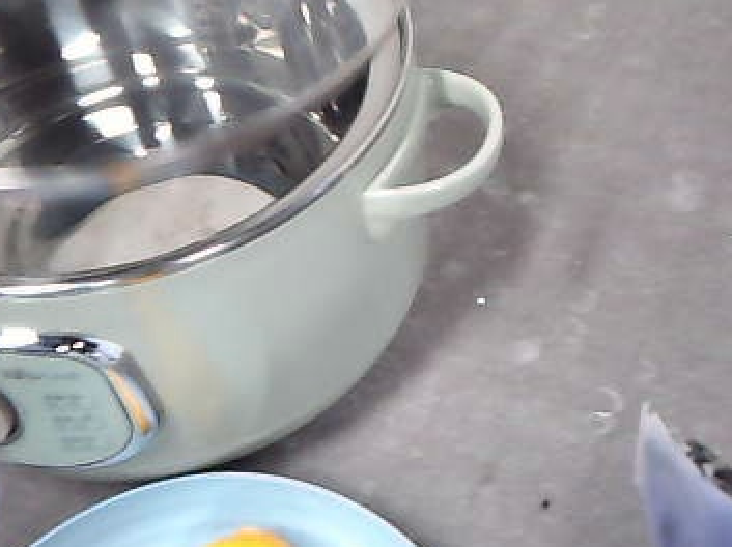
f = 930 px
the steel inner bowl at pixel x=90, y=144 distance to camera (mm):
457
pixel x=475, y=487 vs pixel x=540, y=152 farther:
pixel x=540, y=152
pixel x=635, y=351 depth (mm):
409
